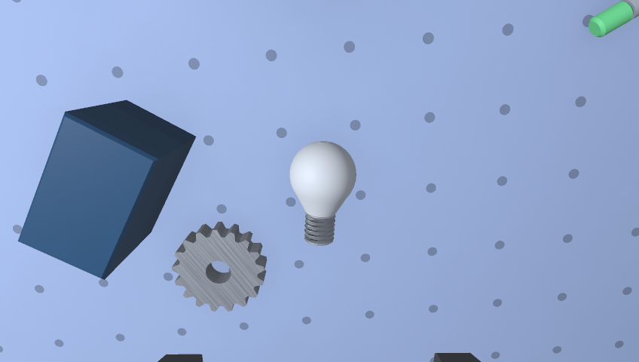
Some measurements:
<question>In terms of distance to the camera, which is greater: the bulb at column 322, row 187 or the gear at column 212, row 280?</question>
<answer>In terms of distance to the camera, between the bulb at column 322, row 187 and the gear at column 212, row 280 the larger belongs to the gear.</answer>
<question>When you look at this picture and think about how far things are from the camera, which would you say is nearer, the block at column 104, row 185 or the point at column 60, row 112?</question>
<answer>In this photo, of the block at column 104, row 185 and the point at column 60, row 112, the one closer to the camera is the block at column 104, row 185.</answer>
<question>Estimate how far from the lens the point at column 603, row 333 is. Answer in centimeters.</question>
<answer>The distance between the lens and the point at column 603, row 333 is 18.1 centimeters.</answer>
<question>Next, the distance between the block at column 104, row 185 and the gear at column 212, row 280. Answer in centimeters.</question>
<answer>A straight line from the block at column 104, row 185 to the gear at column 212, row 280 would be 6.5 centimeters long.</answer>
